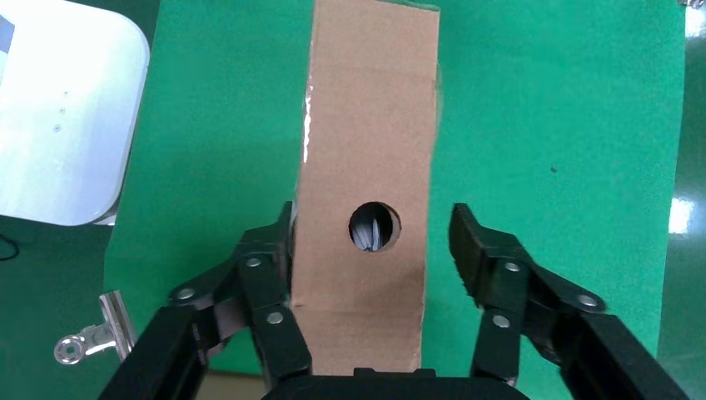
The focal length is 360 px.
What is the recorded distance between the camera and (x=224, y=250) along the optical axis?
0.372 m

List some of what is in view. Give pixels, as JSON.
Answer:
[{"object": "cardboard box", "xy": [367, 125]}]

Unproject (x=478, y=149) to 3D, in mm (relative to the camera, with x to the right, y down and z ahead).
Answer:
(135, -60, 399)

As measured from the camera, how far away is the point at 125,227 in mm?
372

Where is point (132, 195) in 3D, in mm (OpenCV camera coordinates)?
(-231, -9, 374)

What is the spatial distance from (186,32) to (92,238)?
9.99 inches

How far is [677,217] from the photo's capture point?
411mm

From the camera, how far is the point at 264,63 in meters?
0.387

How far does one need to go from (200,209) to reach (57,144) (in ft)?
0.624

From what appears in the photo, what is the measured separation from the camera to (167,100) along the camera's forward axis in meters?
0.382

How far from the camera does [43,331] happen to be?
1.332 feet

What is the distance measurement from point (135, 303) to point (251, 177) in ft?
0.571

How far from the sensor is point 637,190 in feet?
1.304

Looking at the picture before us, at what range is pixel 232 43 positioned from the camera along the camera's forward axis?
15.26 inches

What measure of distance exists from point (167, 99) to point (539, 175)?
409 mm
